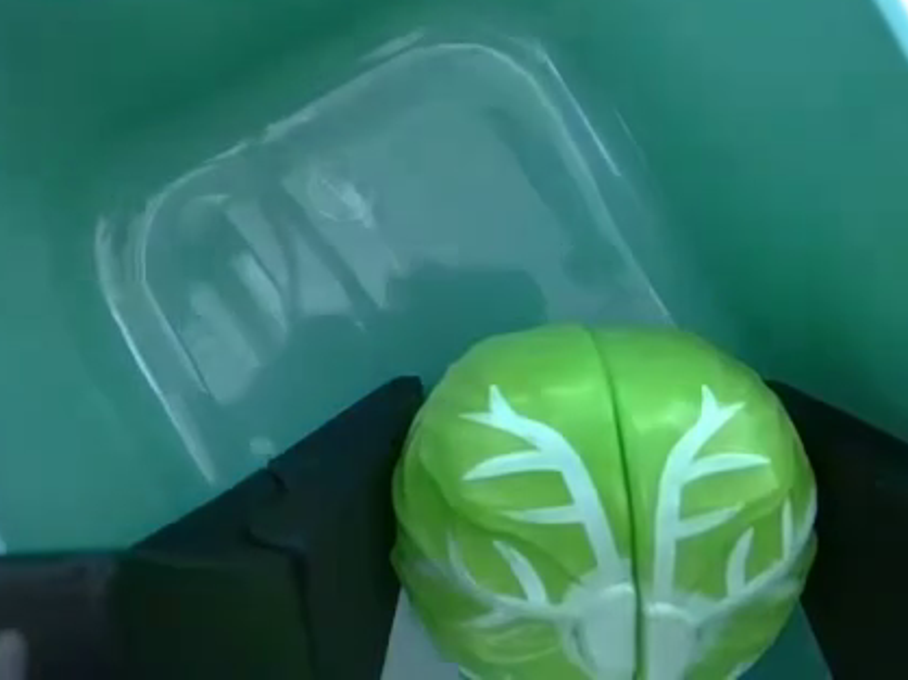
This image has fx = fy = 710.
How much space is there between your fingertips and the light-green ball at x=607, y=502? Looks like 0.038 meters.
